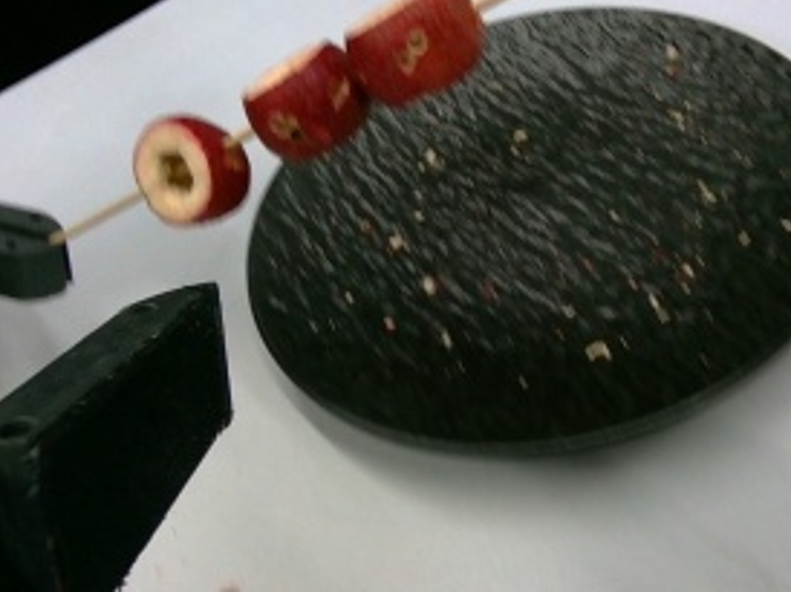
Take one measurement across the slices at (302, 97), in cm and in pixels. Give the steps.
Real size ≈ 2.2 cm
Edges: (284, 65), (331, 148)
Size in the image = √((331 − 284)² + (148 − 65)²) = 95 px
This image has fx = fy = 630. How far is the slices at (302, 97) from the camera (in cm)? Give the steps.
Distance = focal length × real size ÷ size in the image = 630 × 2.2 ÷ 95 = 14.6 cm
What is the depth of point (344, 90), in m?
0.150
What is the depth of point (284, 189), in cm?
25.3
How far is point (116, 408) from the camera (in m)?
0.066
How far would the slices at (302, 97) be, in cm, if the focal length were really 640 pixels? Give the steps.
Distance = focal length × real size ÷ size in the image = 640 × 2.2 ÷ 95 = 14.8 cm
